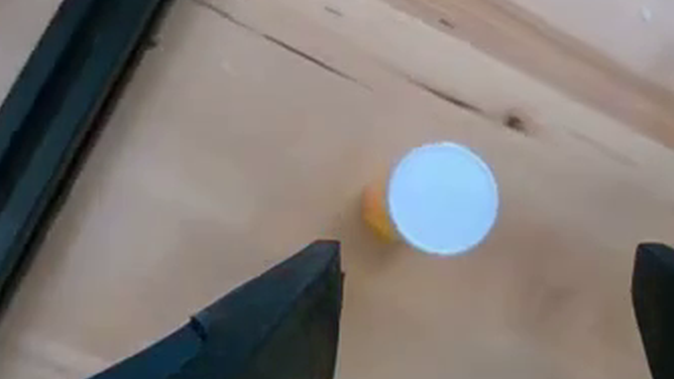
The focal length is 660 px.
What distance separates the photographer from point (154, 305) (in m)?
0.210

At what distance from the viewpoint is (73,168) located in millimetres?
209

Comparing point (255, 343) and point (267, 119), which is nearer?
point (255, 343)

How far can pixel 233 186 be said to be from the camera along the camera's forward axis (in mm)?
213

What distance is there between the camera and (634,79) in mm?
224

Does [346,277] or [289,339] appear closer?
[289,339]

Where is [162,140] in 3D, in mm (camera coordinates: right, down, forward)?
(-53, -16, 213)

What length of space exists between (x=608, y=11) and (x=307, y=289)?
0.188 metres

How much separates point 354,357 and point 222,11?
11.9cm

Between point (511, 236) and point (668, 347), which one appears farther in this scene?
point (511, 236)

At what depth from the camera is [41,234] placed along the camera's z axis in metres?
0.208

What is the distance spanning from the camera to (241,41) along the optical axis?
21.6 centimetres

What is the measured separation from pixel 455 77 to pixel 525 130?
3.1cm

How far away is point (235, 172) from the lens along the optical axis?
213 mm

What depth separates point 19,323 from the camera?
0.681ft

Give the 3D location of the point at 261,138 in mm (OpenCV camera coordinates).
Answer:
(-23, -17, 215)

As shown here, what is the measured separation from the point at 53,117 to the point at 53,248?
0.128ft

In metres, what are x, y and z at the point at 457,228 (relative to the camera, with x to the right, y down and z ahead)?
(0.029, 0.009, 0.152)

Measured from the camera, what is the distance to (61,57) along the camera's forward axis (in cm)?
20.1

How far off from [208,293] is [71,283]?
0.128ft

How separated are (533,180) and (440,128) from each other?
0.037 m
